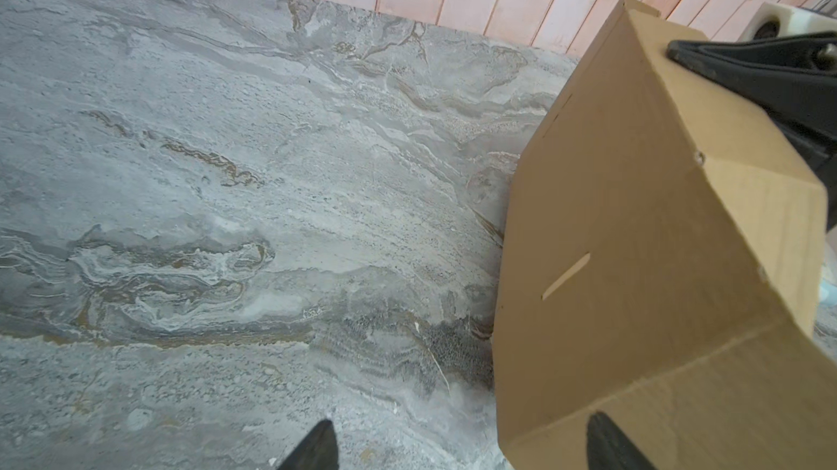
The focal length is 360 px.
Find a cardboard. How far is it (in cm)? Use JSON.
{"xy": [664, 234], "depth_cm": 13.0}
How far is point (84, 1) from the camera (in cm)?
29.4
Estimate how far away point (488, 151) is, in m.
0.384
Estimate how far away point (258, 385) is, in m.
0.216
